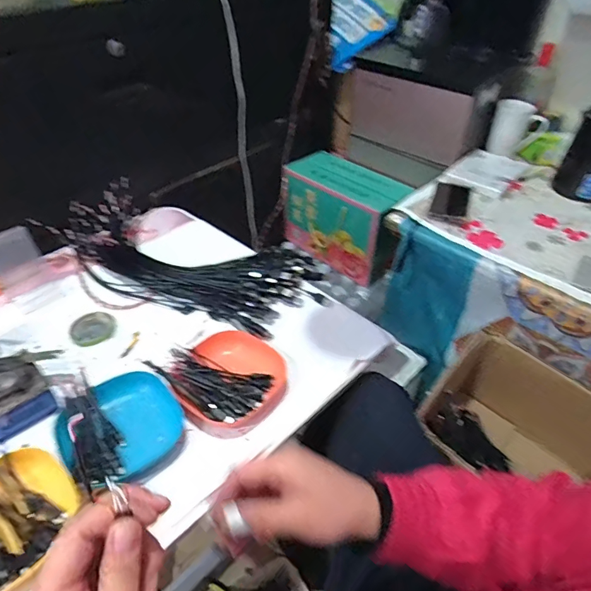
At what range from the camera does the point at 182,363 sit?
0.589m

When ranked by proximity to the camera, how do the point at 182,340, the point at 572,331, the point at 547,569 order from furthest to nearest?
the point at 572,331, the point at 182,340, the point at 547,569

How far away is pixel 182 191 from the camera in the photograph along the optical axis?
1033mm

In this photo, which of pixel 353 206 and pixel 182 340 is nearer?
pixel 182 340

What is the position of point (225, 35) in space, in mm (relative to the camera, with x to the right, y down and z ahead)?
(-139, -516, 877)

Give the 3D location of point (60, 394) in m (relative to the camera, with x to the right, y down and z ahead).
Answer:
(-0.296, 0.125, 0.556)

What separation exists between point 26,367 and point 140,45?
2.126 feet

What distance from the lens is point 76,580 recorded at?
0.743 ft

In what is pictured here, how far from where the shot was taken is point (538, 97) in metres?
1.147

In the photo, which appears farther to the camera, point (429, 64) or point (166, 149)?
point (429, 64)

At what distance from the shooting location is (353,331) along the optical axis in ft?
2.247

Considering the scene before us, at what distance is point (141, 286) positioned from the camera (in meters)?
0.756

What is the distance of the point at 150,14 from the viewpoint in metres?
0.831

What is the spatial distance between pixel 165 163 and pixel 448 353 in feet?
2.504

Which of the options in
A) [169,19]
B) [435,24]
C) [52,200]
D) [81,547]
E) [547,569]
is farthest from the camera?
[435,24]

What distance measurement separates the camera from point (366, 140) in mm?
1178

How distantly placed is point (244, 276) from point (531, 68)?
2.868 ft

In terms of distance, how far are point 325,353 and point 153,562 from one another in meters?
0.425

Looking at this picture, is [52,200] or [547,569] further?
[52,200]

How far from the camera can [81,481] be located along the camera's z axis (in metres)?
0.477

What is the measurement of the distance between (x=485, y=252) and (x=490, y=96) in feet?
1.584

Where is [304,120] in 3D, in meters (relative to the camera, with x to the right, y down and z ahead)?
(0.022, -0.460, 1.167)

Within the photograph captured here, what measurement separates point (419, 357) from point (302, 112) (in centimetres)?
68.6
